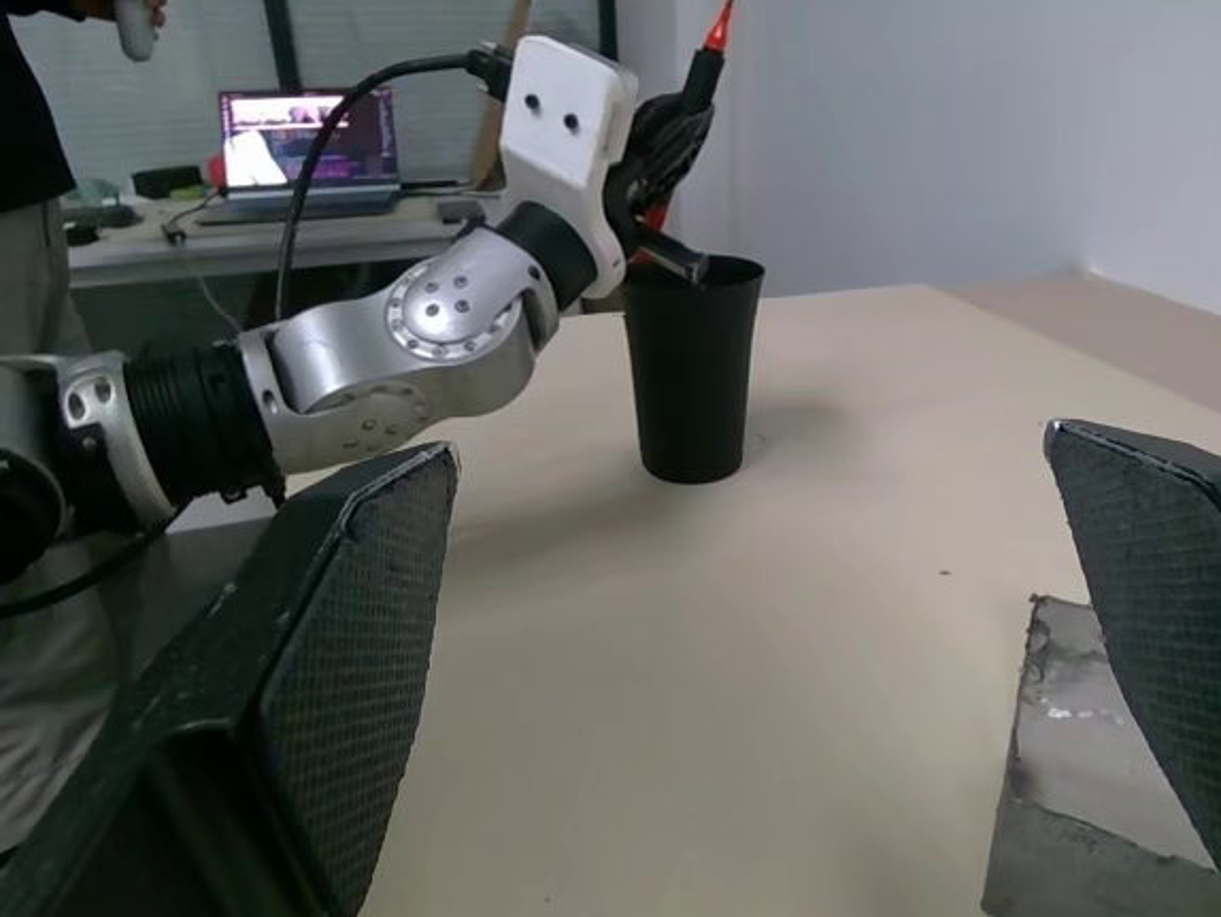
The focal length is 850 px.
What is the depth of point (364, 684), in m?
0.071
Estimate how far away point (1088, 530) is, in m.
0.093
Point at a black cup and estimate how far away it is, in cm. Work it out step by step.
Pixel: (692, 401)
Opposite edges: (632, 369), (749, 369)
Apparent span = 749 − 632 = 117 px
Physical span ≈ 6.5 cm
Distance from the camera = focal length × physical span / apparent span = 850 × 6.5 / 117 = 47.2 cm
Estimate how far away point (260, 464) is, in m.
0.314
